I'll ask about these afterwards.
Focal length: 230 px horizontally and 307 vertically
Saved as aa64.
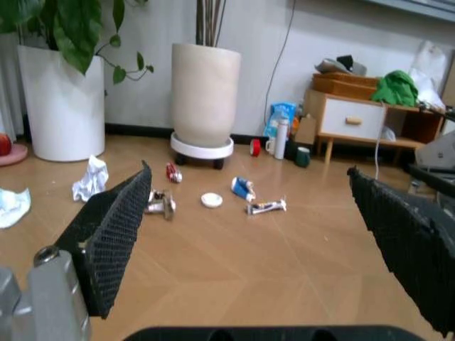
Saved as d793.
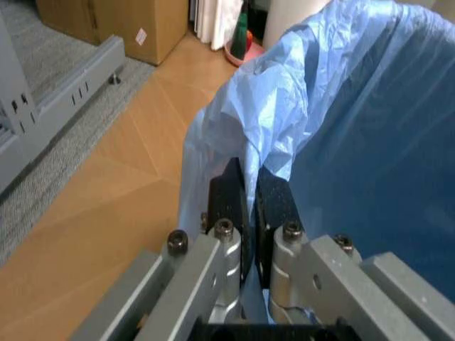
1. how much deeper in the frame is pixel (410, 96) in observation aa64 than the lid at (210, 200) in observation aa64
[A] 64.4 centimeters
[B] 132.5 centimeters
A
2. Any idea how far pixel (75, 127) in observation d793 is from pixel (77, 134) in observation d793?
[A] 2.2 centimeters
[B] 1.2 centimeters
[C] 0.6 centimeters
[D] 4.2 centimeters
A
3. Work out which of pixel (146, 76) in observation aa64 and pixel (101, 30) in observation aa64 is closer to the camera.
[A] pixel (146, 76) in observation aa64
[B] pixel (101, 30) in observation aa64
B
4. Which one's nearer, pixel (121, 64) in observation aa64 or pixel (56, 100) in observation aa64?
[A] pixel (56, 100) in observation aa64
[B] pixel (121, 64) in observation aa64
A
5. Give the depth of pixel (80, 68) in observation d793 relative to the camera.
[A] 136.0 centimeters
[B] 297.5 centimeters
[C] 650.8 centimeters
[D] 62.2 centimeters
D
